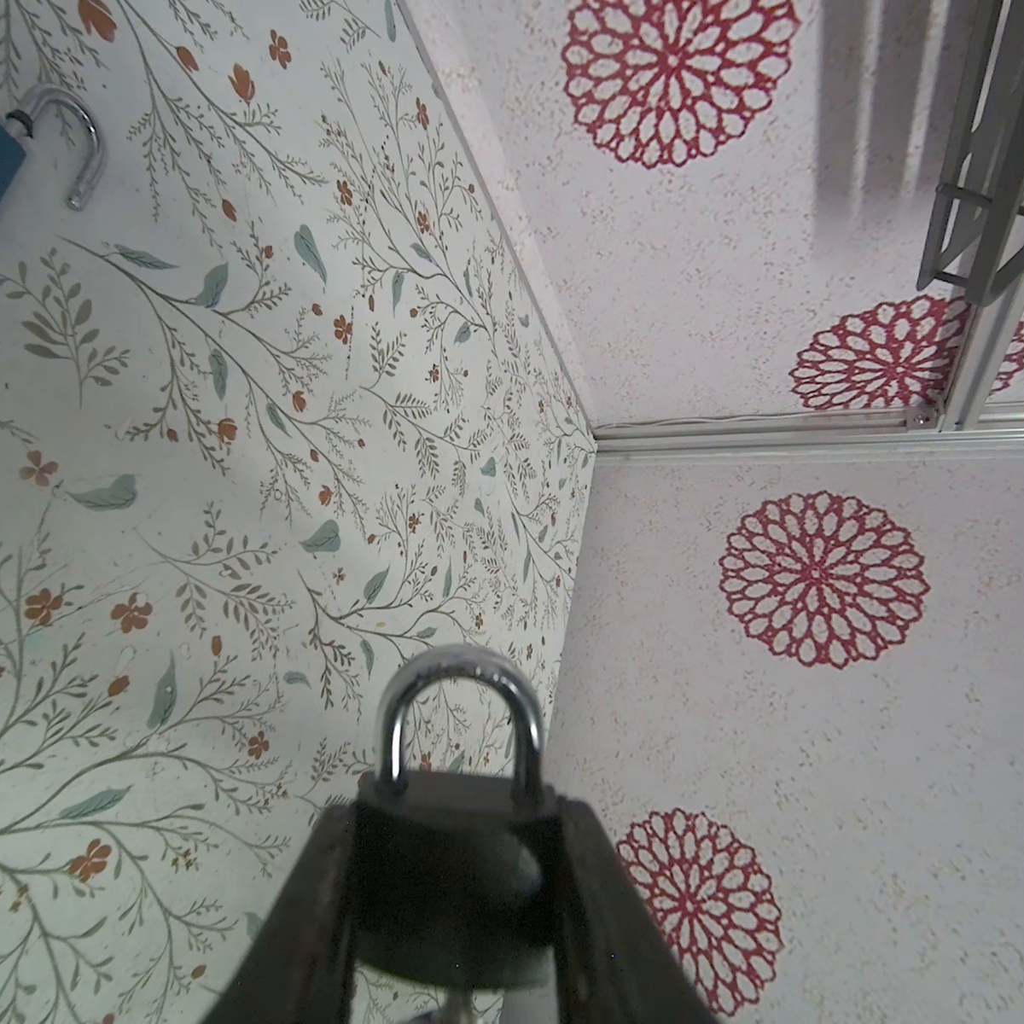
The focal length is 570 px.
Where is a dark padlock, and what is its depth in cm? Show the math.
Location: (456, 837)
Endpoints: (358, 813), (558, 822)
Apparent size = sqrt((558 - 358)^2 + (822 - 813)^2) = 200 px
Real size ≈ 3.0 cm
Distance from the camera = focal length * real size / apparent size = 570 * 3.0 / 200 = 8.6 cm
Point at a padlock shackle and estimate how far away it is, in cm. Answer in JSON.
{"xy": [445, 663], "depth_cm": 8.7}
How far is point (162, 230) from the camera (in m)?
0.264
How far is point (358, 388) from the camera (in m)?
0.381
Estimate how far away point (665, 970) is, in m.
0.061
